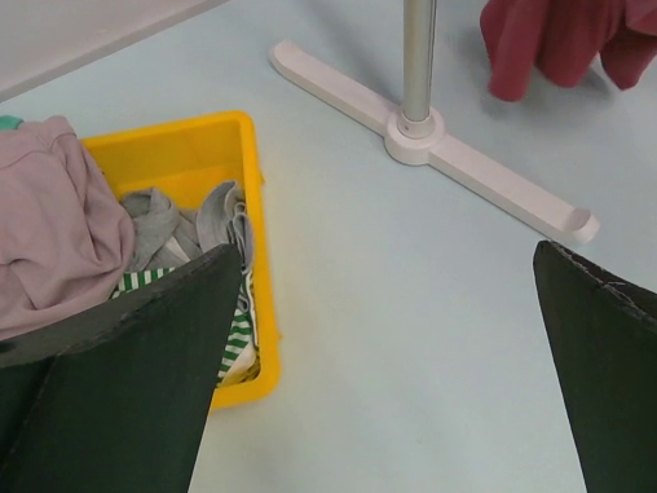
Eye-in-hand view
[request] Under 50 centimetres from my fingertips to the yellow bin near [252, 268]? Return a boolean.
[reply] True
